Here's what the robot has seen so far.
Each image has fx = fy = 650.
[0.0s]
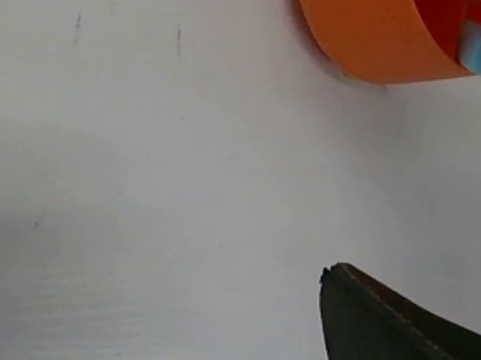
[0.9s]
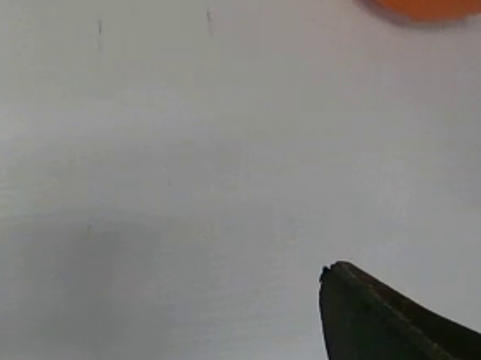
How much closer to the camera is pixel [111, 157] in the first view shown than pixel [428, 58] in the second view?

91 mm

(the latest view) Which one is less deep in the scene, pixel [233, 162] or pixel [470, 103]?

pixel [233, 162]

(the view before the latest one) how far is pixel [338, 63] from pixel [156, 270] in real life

roughly 180 mm

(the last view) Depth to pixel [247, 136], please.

roughly 378 mm

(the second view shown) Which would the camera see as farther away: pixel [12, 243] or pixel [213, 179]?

pixel [213, 179]

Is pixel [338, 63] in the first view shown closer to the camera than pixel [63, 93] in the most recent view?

nope

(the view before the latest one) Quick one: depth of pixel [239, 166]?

roughly 404 mm

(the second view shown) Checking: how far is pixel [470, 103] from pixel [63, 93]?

roughly 271 mm

